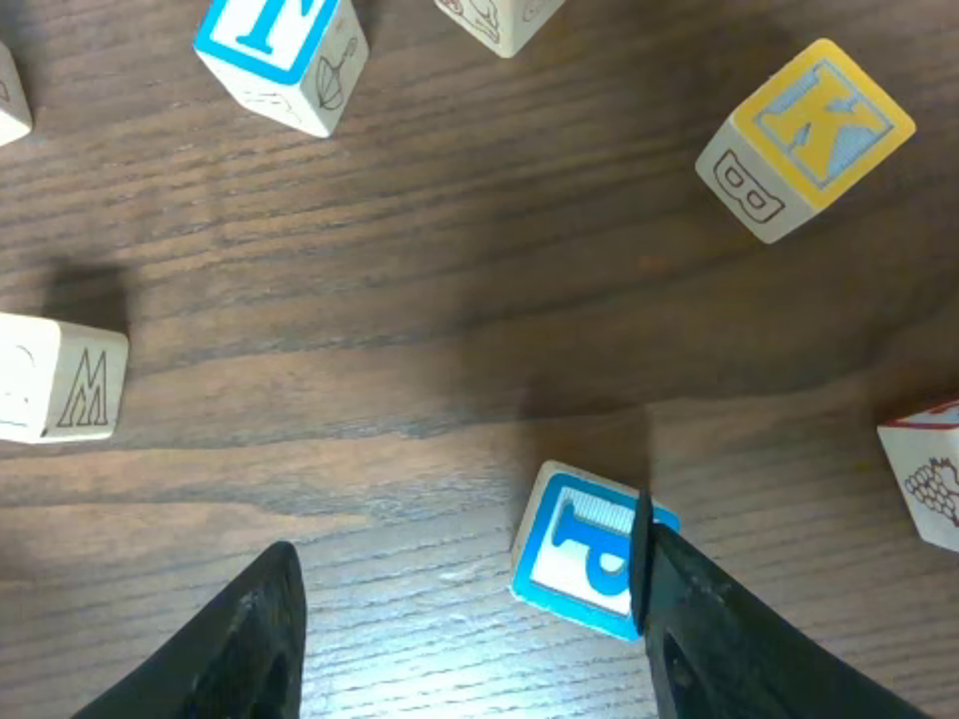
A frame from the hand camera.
Own-frame vertical TCP shift toward the block @ (x=814, y=130): up
the cube @ (x=282, y=48) in-plane gripper correction: left 1.7 inches, then up 2.9 inches
TCP to the cube @ (x=282, y=48) along tool axis: 4.0 inches
the block @ (x=814, y=130) sideways distance from gripper: right 3.1 inches
forward reach from fingertips to the block @ (x=814, y=130): 3.2 inches
